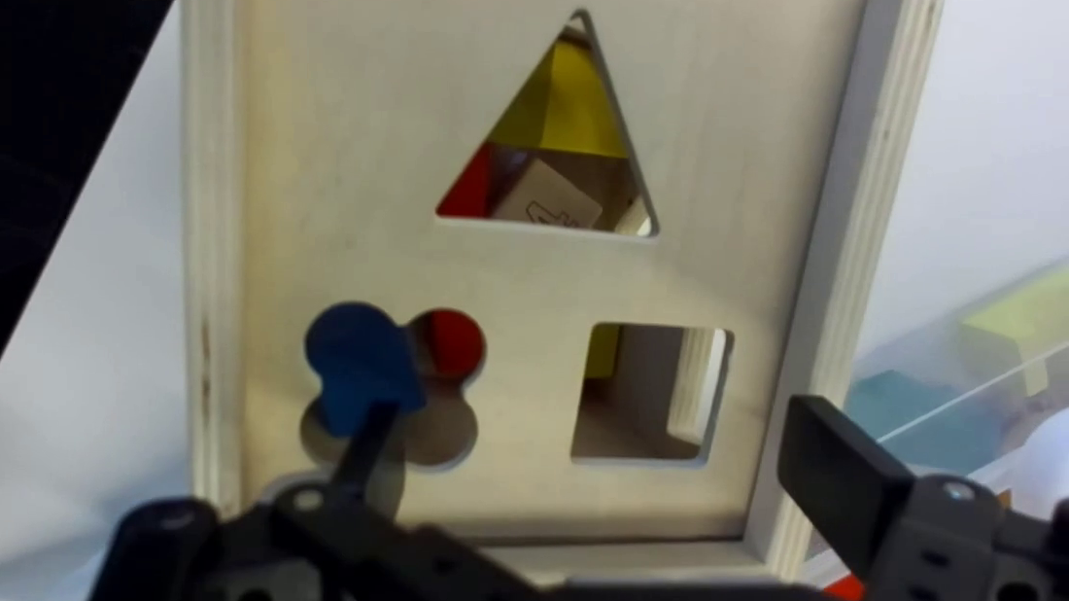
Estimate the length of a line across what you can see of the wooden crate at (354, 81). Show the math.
True size ≈ 14.2 cm
Edge pixels: (188, 282), (869, 282)
Size in pixels = 869 - 188 = 681 px
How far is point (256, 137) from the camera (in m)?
0.134
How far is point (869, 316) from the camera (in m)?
0.315
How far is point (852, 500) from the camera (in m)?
0.132
